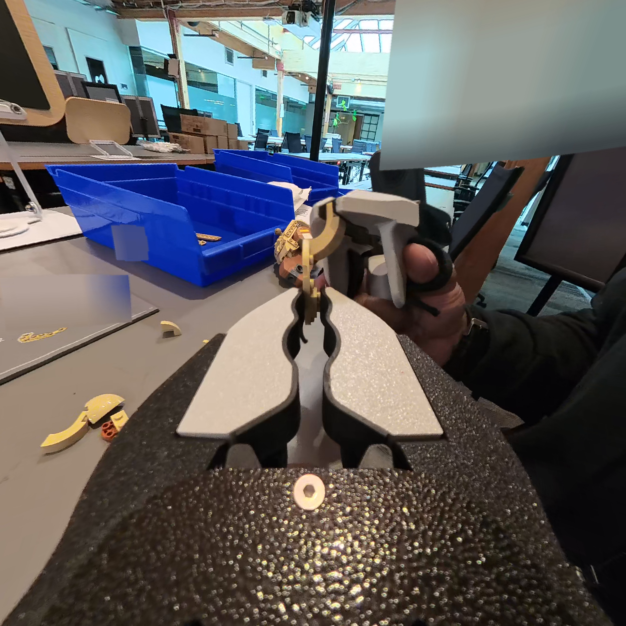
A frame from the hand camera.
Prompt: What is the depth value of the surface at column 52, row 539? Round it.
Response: 5 inches.

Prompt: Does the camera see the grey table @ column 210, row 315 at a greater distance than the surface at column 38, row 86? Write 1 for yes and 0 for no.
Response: 0

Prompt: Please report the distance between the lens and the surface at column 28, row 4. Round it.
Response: 183 inches.

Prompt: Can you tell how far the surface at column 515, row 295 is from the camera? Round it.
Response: 94 inches.

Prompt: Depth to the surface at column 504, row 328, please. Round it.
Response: 9 inches.

